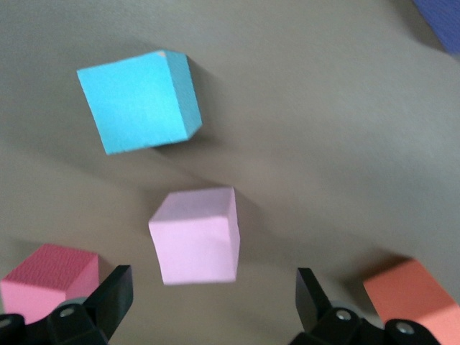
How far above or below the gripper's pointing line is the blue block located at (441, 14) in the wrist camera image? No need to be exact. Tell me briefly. Roughly 170 millimeters up.
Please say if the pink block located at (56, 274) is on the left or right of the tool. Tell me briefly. My answer: left.
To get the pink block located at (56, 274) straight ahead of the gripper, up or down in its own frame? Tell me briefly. Shift down.
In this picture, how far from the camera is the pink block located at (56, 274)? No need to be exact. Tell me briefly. It's roughly 265 millimeters from the lens.
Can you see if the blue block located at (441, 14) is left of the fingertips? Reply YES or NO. NO.
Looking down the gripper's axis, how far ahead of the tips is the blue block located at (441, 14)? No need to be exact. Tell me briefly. 42 millimeters more.
